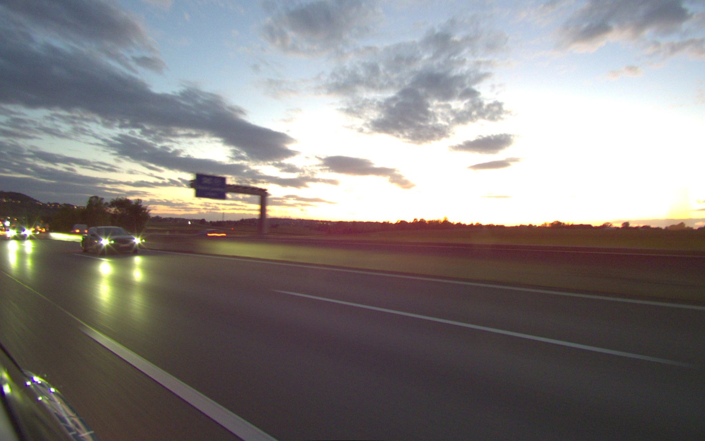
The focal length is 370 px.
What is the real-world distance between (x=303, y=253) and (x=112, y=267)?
701 centimetres

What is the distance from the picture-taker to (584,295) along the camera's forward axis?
24.1ft

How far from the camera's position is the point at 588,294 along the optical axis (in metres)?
7.34

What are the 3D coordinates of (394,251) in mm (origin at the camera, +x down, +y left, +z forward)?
(982, -1470, 11461)

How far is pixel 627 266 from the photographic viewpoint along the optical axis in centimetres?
760

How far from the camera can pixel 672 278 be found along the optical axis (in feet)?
23.4

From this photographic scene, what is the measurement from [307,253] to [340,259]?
177cm

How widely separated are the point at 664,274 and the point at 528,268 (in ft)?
8.08

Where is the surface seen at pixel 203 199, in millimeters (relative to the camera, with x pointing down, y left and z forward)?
(-2351, 17531, 44682)

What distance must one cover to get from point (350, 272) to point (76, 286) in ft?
23.7

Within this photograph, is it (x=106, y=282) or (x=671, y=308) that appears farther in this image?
(x=106, y=282)

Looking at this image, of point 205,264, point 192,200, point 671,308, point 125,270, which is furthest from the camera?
point 192,200

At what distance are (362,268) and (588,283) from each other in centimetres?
623

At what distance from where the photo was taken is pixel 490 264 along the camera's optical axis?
31.1 feet

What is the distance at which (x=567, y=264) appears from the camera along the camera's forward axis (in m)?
8.33

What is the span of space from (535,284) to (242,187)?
46.1 metres

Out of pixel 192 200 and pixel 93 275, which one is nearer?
pixel 93 275

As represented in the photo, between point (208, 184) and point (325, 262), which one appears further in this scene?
point (208, 184)

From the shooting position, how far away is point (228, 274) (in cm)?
1108

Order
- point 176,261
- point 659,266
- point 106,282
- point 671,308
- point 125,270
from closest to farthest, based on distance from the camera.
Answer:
point 671,308 → point 659,266 → point 106,282 → point 125,270 → point 176,261

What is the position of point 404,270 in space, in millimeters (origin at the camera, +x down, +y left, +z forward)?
(1493, -1711, 10957)

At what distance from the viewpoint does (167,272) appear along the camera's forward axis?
1175cm

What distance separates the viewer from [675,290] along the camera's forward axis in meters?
6.98
